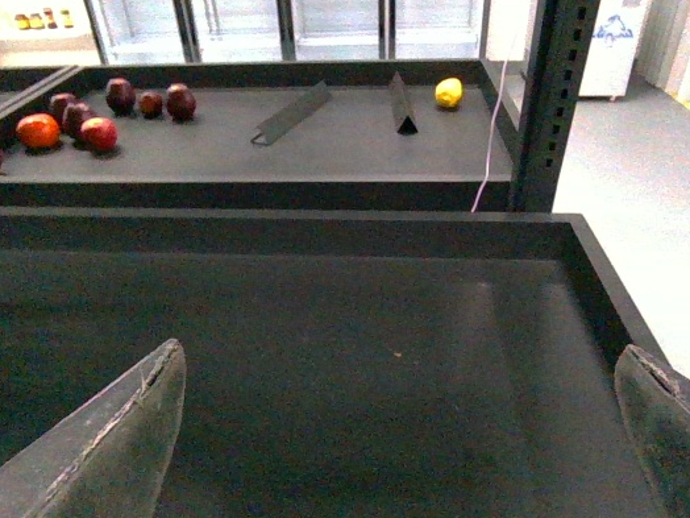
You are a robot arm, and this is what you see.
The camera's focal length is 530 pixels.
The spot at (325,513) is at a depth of 487 mm.
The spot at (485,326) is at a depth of 683 mm.
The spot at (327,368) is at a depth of 632 mm.
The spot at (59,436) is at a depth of 71 mm.
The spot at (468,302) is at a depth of 722 mm.
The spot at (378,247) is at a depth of 806 mm.
